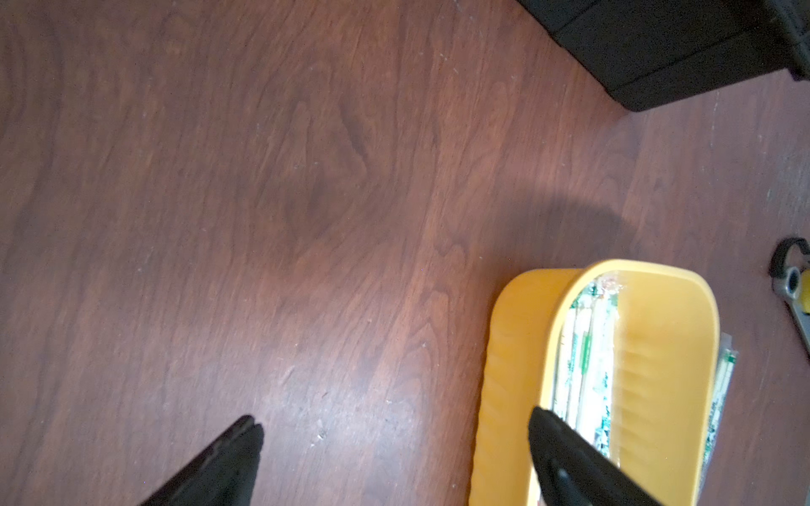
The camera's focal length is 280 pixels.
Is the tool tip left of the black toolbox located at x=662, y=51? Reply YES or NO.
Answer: YES.
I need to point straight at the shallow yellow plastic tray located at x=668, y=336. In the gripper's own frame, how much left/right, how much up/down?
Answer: Right 21.2 centimetres; down 6.5 centimetres.
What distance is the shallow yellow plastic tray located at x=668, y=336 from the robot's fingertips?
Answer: 24.8 centimetres.
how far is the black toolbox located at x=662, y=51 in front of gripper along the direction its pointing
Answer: 16.2 centimetres.
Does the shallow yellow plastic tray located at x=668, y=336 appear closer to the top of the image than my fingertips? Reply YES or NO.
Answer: YES.
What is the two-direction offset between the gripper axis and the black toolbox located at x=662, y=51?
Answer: Right 17.4 centimetres; up 11.7 centimetres.
